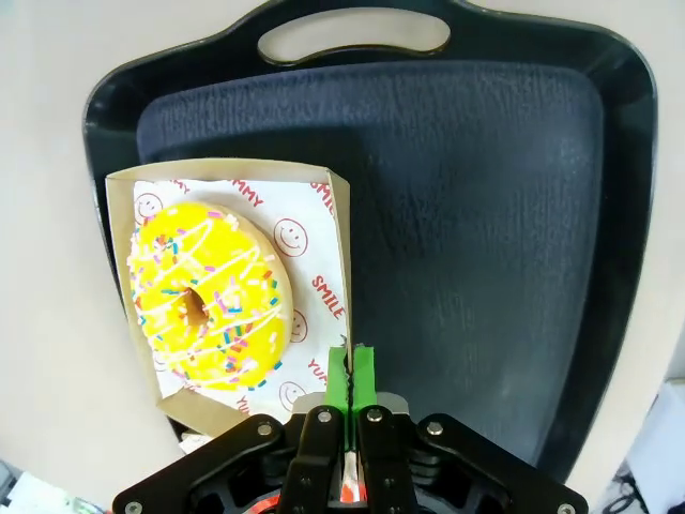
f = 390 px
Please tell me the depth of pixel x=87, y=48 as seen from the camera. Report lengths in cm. Pixel x=87, y=48 sits about 17.0 cm away.
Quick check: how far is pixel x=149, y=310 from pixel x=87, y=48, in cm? Best guess: 16.3 cm.
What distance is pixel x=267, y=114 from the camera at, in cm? Pixel x=267, y=114 sits about 17.6 cm away.
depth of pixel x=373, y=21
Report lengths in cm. Looks like 15.2 cm.
